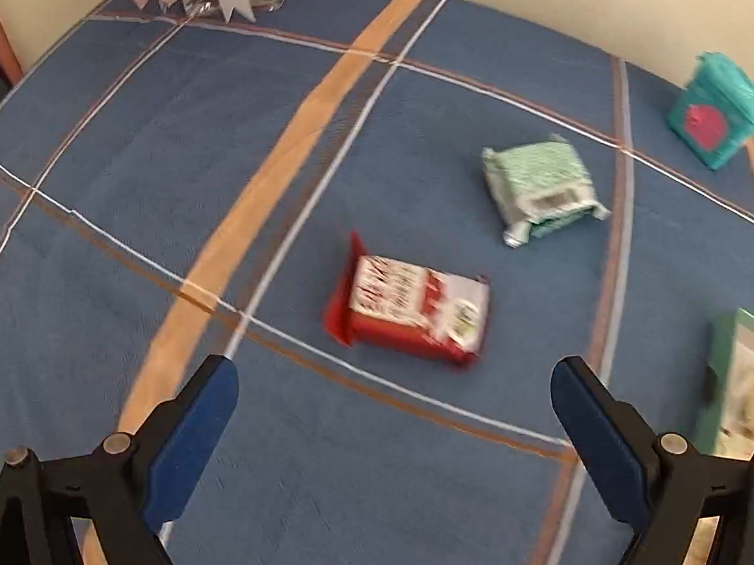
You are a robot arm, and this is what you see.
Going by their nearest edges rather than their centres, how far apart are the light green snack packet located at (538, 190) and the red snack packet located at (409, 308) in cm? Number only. 4.3
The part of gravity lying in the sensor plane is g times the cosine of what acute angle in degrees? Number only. 69
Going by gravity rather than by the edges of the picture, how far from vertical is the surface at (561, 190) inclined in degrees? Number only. 85
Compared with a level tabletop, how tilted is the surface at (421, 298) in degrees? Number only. 1
